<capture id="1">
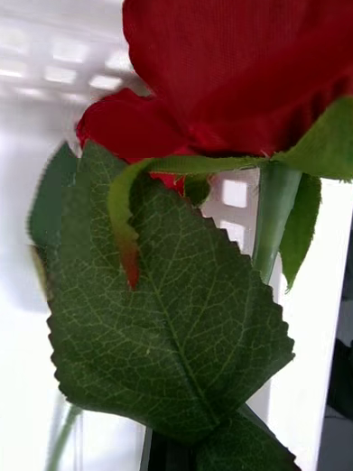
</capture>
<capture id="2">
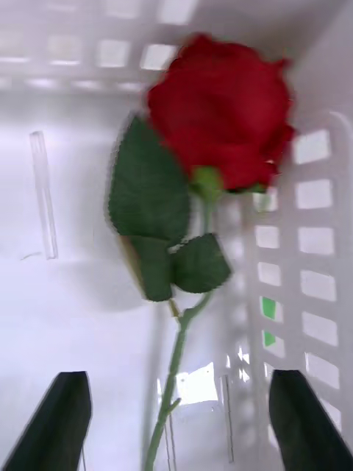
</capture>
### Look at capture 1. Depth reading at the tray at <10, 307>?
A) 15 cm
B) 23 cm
B

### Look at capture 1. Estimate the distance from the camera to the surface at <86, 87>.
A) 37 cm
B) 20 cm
B

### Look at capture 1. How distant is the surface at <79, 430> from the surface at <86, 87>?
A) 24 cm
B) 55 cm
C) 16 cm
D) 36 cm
A

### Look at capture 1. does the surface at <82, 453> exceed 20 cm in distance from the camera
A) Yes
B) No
A

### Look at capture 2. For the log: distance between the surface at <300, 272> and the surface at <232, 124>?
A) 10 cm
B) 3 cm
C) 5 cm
A

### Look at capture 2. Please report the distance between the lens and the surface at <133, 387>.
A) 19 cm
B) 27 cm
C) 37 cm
A

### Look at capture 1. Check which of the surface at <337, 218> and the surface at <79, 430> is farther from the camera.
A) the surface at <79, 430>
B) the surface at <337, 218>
B

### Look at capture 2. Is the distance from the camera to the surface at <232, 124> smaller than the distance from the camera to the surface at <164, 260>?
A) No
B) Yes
B

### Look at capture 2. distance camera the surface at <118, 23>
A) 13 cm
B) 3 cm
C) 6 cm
A

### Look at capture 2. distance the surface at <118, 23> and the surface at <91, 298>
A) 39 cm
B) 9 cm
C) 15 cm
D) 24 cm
C

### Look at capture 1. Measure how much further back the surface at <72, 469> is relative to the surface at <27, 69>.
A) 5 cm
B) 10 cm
B

